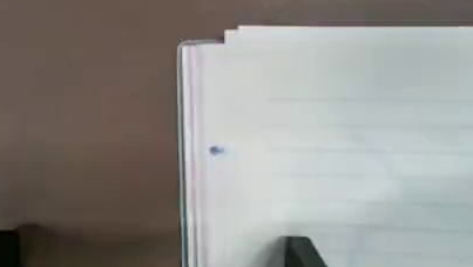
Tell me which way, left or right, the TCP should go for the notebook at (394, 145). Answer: right
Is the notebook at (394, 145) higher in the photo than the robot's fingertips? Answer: yes
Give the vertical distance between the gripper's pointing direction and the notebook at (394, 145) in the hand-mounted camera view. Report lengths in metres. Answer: 0.036 m up
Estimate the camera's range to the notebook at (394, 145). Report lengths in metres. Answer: 0.142 m
